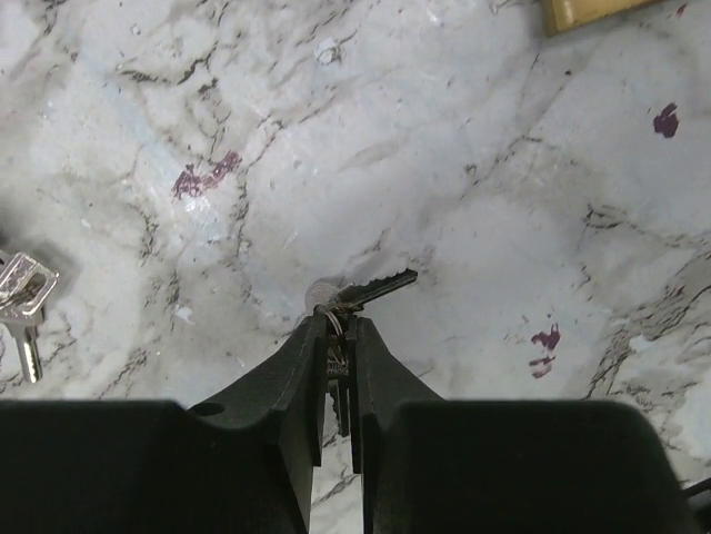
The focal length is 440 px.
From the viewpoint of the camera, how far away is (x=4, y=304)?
0.14m

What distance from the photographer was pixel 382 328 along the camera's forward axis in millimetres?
157

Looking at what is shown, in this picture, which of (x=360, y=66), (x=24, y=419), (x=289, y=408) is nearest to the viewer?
(x=24, y=419)

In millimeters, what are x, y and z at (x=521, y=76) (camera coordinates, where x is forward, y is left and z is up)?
(129, -49, 59)

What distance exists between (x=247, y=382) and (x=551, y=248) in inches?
4.29

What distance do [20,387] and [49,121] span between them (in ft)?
0.34

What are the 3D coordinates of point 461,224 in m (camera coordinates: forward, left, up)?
(0.144, -0.034, 0.016)

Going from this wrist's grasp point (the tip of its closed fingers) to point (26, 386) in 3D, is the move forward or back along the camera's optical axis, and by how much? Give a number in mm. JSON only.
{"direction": "forward", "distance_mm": 21}

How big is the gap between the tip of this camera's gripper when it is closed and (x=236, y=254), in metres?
0.04

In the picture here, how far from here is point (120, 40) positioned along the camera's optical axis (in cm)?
12.9

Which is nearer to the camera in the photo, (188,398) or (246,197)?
(246,197)

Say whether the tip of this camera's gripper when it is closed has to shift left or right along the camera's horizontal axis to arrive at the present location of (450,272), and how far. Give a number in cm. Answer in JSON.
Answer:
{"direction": "right", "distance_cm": 3.8}

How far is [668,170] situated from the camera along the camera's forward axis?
0.14m

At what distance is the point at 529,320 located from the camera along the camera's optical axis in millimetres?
155

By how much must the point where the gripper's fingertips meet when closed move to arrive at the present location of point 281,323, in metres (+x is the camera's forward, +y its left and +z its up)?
(0.009, 0.021, 0.000)

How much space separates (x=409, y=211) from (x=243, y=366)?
0.276 feet

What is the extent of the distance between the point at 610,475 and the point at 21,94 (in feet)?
0.58

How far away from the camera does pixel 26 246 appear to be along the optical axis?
15.1 centimetres

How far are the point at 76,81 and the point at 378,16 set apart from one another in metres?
0.10

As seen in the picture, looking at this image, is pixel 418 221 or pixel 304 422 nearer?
pixel 304 422

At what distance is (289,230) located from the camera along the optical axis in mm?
147

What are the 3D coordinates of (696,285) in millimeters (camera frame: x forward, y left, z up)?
(149, -116, -4)

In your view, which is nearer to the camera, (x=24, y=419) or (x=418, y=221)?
(x=24, y=419)

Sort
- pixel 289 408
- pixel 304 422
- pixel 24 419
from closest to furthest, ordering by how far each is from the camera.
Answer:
1. pixel 24 419
2. pixel 289 408
3. pixel 304 422

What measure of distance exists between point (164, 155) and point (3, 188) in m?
0.06

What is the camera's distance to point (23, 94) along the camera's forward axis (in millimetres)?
135

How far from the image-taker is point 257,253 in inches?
5.89
